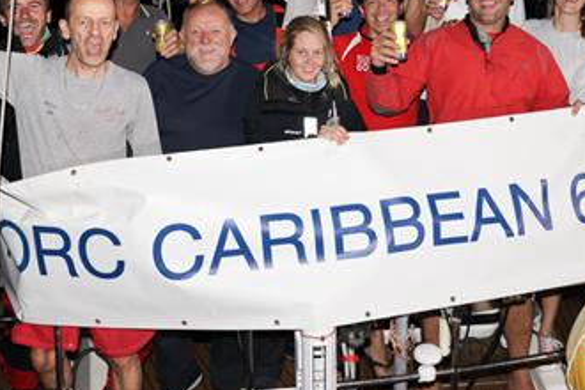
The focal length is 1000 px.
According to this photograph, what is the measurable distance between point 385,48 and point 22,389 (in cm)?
240

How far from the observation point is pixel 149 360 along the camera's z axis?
214 inches

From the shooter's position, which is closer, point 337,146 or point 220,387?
point 337,146

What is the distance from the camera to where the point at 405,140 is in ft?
13.1

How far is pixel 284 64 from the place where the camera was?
4302 millimetres

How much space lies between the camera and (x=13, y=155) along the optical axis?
4526mm

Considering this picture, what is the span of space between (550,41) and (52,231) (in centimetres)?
275

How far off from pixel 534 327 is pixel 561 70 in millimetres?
1426

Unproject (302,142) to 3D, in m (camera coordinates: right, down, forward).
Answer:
(0.04, -0.21, 3.89)

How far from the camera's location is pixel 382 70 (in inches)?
179

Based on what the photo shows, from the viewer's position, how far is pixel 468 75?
459 centimetres

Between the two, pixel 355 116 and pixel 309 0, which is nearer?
pixel 355 116

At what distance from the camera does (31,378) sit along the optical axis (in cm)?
496

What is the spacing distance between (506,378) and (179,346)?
1.68 metres

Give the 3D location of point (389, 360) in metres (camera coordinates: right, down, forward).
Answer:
(0.48, 0.82, 5.01)

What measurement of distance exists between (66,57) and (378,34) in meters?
1.48

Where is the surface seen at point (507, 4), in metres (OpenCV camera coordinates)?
(0.99, -0.88, 4.51)

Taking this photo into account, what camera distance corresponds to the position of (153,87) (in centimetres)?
463

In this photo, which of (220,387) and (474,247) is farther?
(220,387)

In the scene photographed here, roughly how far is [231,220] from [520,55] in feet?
5.48

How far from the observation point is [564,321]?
563 centimetres
